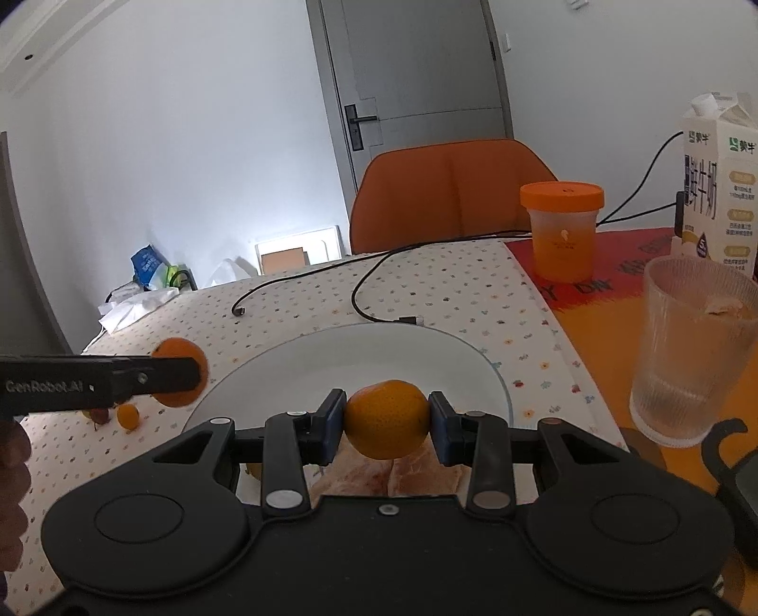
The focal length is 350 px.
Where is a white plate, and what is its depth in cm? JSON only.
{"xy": [290, 377], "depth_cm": 26.3}
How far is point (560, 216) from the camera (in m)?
0.33
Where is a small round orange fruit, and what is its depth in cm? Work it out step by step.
Pixel: (385, 422)
Opposite edges: (379, 382), (393, 458)
Size in the image = √((393 - 379)² + (458 - 382)²) = 77 px
Physical size ≈ 2.7 cm
Depth = focal length × physical size / size in the image = 350 × 2.7 / 77 = 12.3 cm
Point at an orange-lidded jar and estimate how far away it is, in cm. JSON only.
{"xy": [564, 210], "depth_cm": 32.7}
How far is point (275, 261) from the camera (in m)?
1.78
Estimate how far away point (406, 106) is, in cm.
147.3
